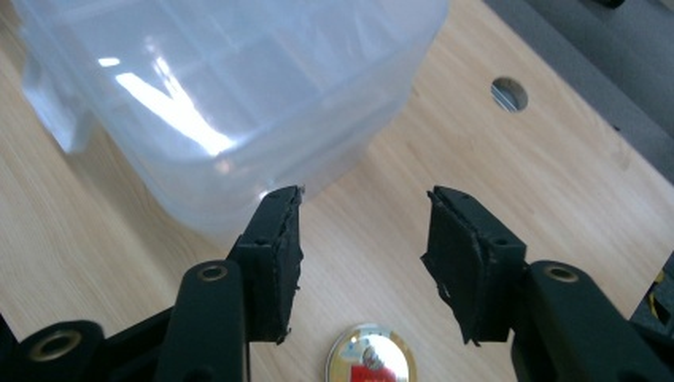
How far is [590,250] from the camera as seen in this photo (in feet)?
1.184

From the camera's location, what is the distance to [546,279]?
6.5cm

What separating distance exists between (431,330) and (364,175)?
153 mm

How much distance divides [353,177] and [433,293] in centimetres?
13.0

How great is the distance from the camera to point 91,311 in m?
0.258

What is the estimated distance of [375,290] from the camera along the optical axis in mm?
305

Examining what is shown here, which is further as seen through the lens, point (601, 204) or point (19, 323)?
point (601, 204)

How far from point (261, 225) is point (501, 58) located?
17.83 inches

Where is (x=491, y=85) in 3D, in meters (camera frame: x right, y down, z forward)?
(0.188, -0.127, 0.416)

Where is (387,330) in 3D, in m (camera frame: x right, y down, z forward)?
(0.040, 0.110, 0.272)

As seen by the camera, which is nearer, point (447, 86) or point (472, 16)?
point (447, 86)

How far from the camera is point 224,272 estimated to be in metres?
0.067

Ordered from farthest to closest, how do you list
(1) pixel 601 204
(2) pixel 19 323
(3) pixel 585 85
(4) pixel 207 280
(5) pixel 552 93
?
1. (3) pixel 585 85
2. (5) pixel 552 93
3. (1) pixel 601 204
4. (2) pixel 19 323
5. (4) pixel 207 280

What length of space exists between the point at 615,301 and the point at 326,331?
29.6cm

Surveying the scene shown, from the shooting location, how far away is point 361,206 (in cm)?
32.9

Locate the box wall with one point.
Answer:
(240,104)

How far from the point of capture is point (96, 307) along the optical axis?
10.20 inches

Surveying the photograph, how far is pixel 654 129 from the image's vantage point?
50.82 inches
